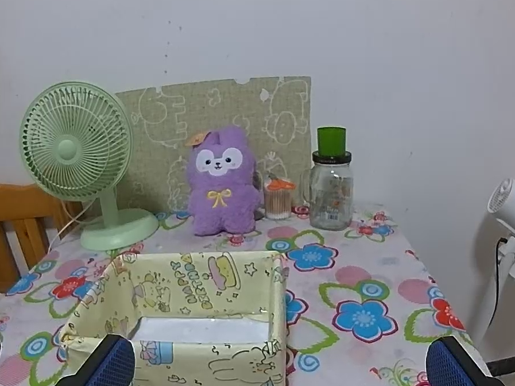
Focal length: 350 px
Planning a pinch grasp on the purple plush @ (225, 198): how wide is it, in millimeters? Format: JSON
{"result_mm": 126}
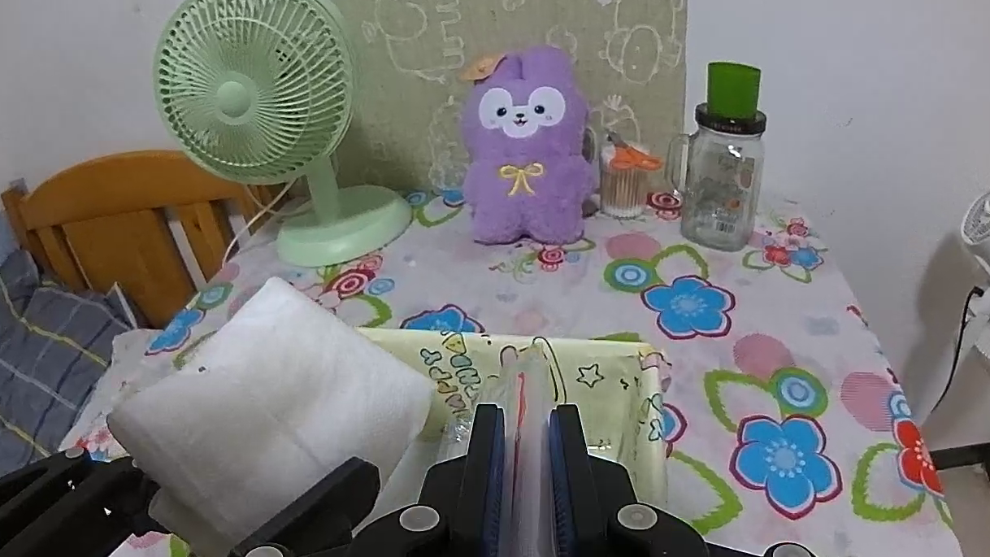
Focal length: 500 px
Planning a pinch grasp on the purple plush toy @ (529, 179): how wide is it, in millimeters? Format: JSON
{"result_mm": 123}
